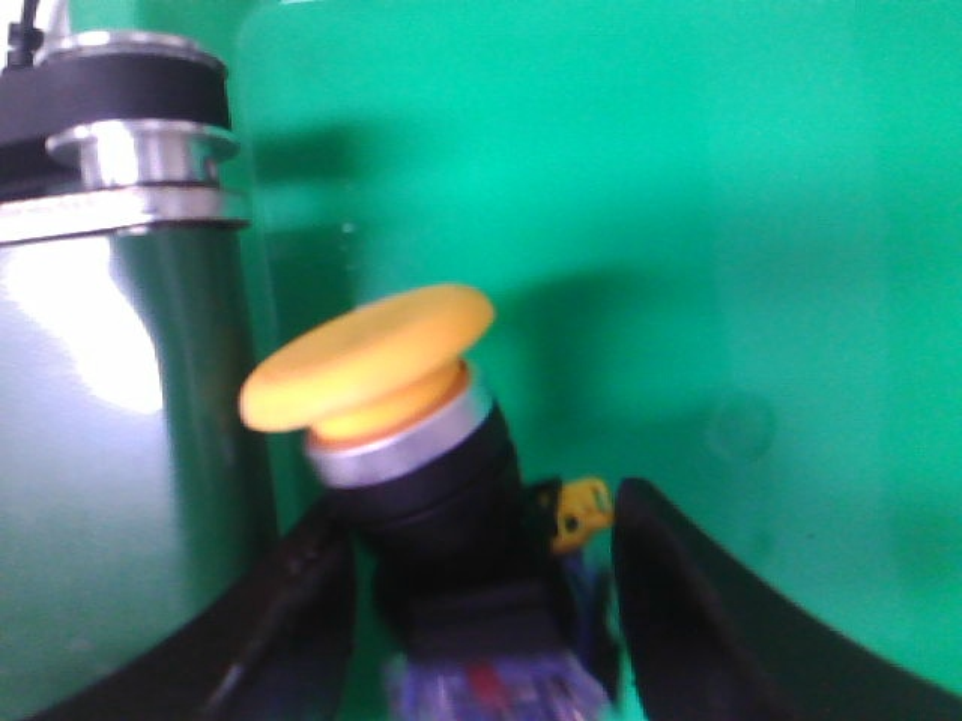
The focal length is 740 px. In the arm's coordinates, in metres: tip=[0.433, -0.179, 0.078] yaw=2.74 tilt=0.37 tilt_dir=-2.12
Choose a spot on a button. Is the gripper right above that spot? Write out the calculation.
Button: at (391, 407)
Where the gripper would land: (495, 546)
Offset right in the image: about -0.014 m
Offset up in the image: about 0.023 m
Image right, in the arm's axes = (cos(yaw), sin(yaw)) = (cos(2.74), sin(2.74)) = (-0.920, 0.391)
Image up, in the arm's axes = (-sin(yaw), cos(yaw)) = (-0.391, -0.920)
Move = offset right * image right + offset up * image up = -0.014 * (-0.920, 0.391) + 0.023 * (-0.391, -0.920) = (0.004, -0.027) m
New position = tip + move = (0.433, -0.179) + (0.004, -0.027) = (0.437, -0.206) m
Distance to move = sqrt(0.004^2 + (-0.027)^2) = 0.027 m
Lined up (within 0.02 m)? 0.027 >= 0.02, so no
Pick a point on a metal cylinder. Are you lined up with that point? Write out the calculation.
Metal cylinder: at (107, 407)
Where the gripper would land: (495, 546)
Offset right in the image: about -0.057 m
Offset up in the image: about 0.024 m
Image right, in the arm's axes = (cos(yaw), sin(yaw)) = (cos(2.74), sin(2.74)) = (-0.920, 0.391)
Image up, in the arm's axes = (-sin(yaw), cos(yaw)) = (-0.391, -0.920)
Move = offset right * image right + offset up * image up = -0.057 * (-0.920, 0.391) + 0.024 * (-0.391, -0.920) = (0.043, -0.044) m
New position = tip + move = (0.433, -0.179) + (0.043, -0.044) = (0.476, -0.223) m
Distance to move = sqrt(0.043^2 + (-0.044)^2) = 0.062 m
Lined up (within 0.02 m)? 0.062 >= 0.02, so no
